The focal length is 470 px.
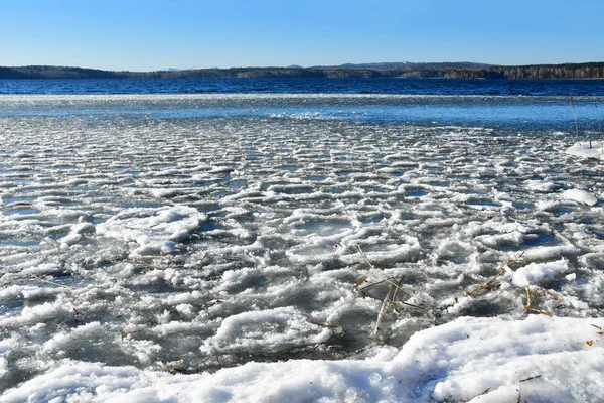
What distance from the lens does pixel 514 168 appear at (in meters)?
7.08

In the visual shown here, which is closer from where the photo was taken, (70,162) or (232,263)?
(232,263)

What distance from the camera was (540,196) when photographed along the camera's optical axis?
5.31m

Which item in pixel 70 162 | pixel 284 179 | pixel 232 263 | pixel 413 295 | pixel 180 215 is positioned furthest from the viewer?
pixel 70 162

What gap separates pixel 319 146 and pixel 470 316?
279 inches

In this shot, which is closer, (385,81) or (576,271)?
(576,271)

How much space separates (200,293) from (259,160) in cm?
503

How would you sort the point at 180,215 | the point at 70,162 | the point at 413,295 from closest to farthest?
the point at 413,295, the point at 180,215, the point at 70,162

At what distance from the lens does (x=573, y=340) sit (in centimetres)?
219

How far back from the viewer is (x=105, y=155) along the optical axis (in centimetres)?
827

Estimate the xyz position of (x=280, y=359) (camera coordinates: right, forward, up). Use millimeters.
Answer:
(-105, 2258, -764)

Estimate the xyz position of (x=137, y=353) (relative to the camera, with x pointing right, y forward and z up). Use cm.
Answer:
(-81, 230, -75)

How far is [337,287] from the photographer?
3.04 meters

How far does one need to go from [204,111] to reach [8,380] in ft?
59.0

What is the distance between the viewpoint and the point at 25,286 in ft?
9.81

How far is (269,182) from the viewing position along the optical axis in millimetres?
6105

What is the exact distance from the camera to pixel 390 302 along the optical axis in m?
2.79

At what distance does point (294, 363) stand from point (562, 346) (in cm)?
124

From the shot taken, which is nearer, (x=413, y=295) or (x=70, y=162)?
(x=413, y=295)

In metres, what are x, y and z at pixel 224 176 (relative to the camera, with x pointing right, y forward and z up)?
(-1.08, 6.55, 0.35)

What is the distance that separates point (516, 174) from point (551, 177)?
43 cm

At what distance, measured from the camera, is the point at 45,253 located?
3580mm

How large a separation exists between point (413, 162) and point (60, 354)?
6224mm
